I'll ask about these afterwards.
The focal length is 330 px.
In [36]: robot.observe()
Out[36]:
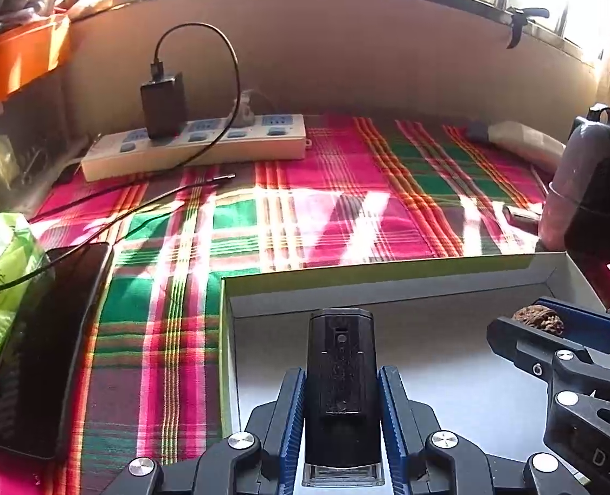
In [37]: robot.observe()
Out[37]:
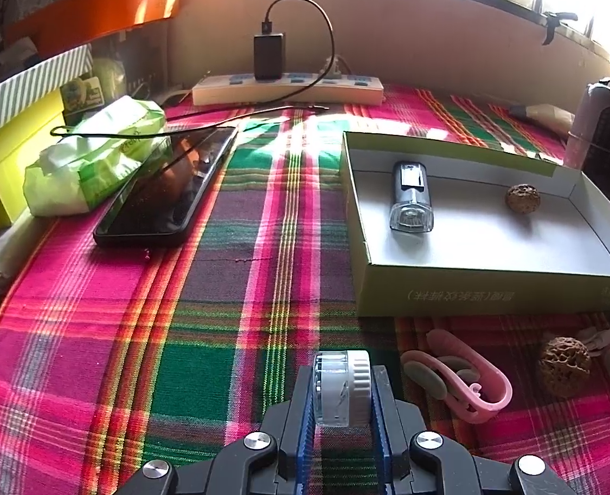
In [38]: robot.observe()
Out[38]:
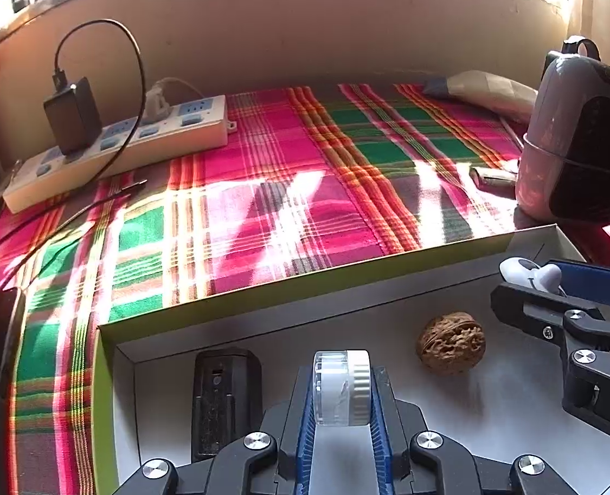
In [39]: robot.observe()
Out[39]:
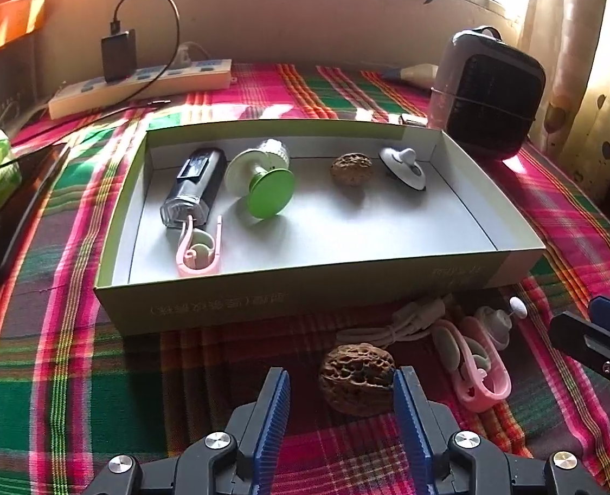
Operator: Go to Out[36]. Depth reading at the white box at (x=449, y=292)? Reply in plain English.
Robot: About 19.9 centimeters from the camera.
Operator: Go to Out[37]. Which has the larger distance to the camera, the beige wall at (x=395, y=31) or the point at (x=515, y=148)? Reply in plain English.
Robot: The beige wall at (x=395, y=31) is further away.
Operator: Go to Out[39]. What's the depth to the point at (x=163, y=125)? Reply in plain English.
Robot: Maybe 29.4 centimeters.
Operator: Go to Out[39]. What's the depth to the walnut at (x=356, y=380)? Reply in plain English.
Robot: It's 11.5 centimeters away.
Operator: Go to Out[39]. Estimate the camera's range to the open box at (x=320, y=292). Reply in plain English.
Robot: 14.5 centimeters or so.
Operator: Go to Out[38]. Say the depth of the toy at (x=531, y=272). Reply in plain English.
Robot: Somewhere near 12.6 centimeters.
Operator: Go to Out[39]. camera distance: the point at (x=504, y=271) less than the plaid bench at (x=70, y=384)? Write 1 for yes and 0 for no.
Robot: 0
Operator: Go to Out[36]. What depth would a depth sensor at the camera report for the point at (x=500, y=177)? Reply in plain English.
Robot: Maybe 35.2 centimeters.
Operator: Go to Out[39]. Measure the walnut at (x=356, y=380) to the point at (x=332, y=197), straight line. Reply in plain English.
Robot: Best guess: 14.1 centimeters.
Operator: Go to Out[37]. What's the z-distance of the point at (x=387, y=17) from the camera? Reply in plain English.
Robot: Roughly 45.9 centimeters.
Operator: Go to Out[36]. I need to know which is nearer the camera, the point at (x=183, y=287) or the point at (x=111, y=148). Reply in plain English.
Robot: It looks like the point at (x=183, y=287) is nearer.
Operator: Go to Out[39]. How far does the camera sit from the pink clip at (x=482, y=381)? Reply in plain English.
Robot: 13.1 centimeters, roughly.
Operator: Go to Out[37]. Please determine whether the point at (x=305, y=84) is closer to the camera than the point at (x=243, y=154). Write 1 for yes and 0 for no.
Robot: 0
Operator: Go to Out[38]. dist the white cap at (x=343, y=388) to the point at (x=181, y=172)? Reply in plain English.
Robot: Just about 22.3 centimeters.
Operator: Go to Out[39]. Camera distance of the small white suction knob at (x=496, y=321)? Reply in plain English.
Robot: That's 14.5 centimeters.
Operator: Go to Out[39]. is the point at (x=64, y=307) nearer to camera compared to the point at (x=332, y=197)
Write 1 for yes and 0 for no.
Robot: 1
